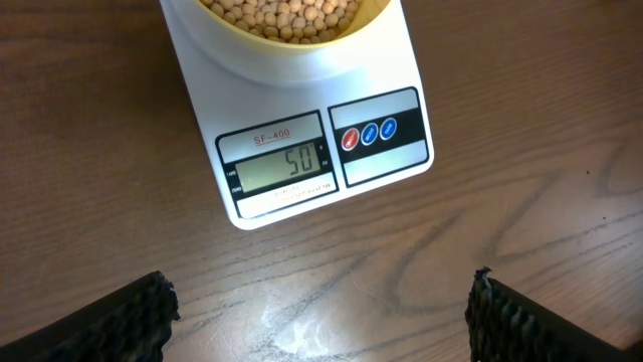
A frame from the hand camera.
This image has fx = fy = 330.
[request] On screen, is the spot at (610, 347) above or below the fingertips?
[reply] below
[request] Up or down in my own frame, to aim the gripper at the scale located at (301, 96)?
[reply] up
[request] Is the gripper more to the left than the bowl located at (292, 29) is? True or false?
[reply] false
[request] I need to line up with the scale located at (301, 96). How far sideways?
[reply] left by 1.4 centimeters
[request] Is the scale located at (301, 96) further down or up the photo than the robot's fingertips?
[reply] up
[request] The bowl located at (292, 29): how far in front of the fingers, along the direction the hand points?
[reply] 11.8 centimeters
